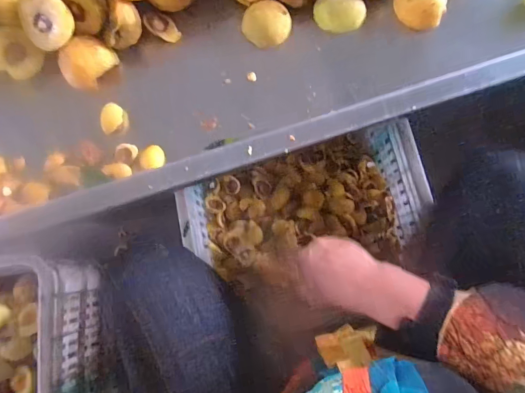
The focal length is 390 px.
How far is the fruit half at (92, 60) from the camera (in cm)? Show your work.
Endpoints: (104, 45), (67, 82)
Actual size ≈ 6.0 cm
Apparent size = √((104 − 67)² + (82 − 45)²) = 52 px
Distance from the camera = focal length × actual size ÷ apparent size = 390 × 6.0 ÷ 52 = 45.0 cm
